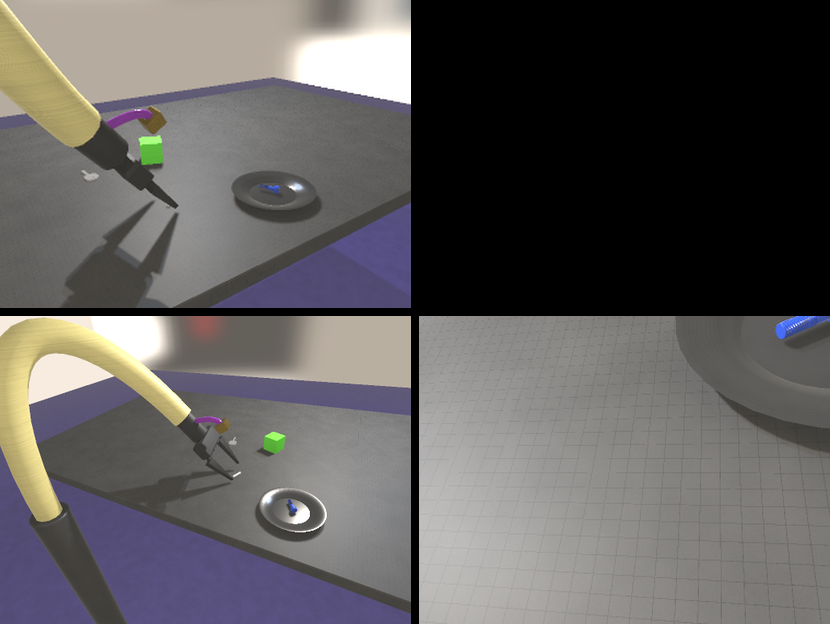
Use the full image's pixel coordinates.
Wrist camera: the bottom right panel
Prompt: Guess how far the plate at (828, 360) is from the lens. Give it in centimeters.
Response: 21.1 centimeters.

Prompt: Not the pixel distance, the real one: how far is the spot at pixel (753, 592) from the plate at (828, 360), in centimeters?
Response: 12.4 centimeters.

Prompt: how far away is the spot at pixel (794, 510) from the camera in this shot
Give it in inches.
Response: 6.7 inches.

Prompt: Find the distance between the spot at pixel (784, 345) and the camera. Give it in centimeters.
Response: 22.2 centimeters.

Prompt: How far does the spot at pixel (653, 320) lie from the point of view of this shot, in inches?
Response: 10.1 inches.

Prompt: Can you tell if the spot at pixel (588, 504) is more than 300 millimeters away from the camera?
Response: No.

